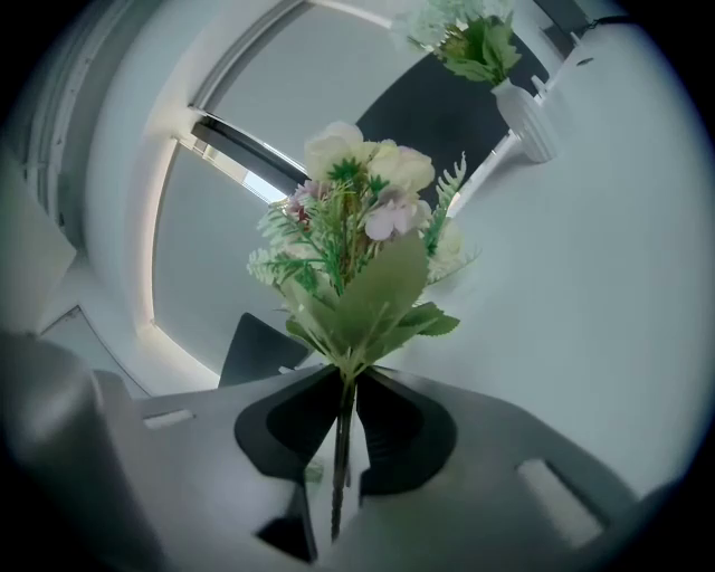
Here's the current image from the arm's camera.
(1) Which sits closer to the camera, the spot at (244, 164) or the spot at (217, 303), in this frame?
1. the spot at (244, 164)
2. the spot at (217, 303)
Solution: 1
(2) I need to know which is nearer the camera, the spot at (227, 361) or the spot at (474, 375).
1. the spot at (474, 375)
2. the spot at (227, 361)
Solution: 1
(3) camera to the spot at (344, 415) distance pls
1. 8.7 cm
2. 15.0 cm
Solution: 1
(4) From where this photo was taken, how far away is the spot at (487, 297)?
1. 22.8 cm
2. 14.8 cm
Solution: 2
(5) What distance separates the spot at (476, 168) from the spot at (474, 375)?
1. 76.9 cm
2. 36.7 cm
Solution: 2
(6) Estimate the distance between the camera and the spot at (476, 168).
1. 25.5 cm
2. 17.9 cm
3. 36.4 cm
4. 12.5 cm
Solution: 1
(7) What is the distance between the spot at (217, 303) and the spot at (244, 164), measured point to point?
1. 18.6 cm
2. 60.4 cm
3. 10.3 cm
4. 33.5 cm
Solution: 2
(8) The spot at (344, 415) and the spot at (227, 361): distance?
1. 47.0 cm
2. 73.9 cm
Solution: 2
